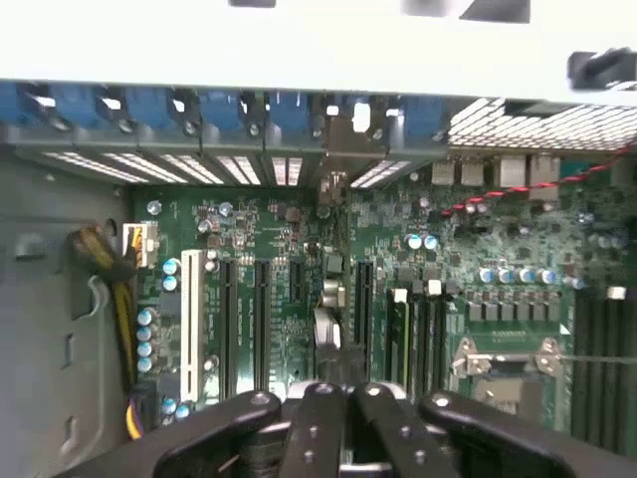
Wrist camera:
<question>Is the surface at (579, 274) more than 50 centimetres from where the picture was taken?
[1] No [2] Yes</question>
<answer>1</answer>
<question>Tell me how far into the scene the surface at (375, 32) sits, measured from the camera.
[1] 8.8 centimetres [2] 19.3 centimetres</question>
<answer>1</answer>
<question>Looking at this photo, is the surface at (604, 250) or the surface at (223, 177) farther from where the picture was taken?
[1] the surface at (604, 250) [2] the surface at (223, 177)</question>
<answer>1</answer>
<question>How far into the scene is the surface at (194, 408), counting from the camera?
[1] 51.0 centimetres [2] 111.6 centimetres [3] 23.3 centimetres</question>
<answer>3</answer>
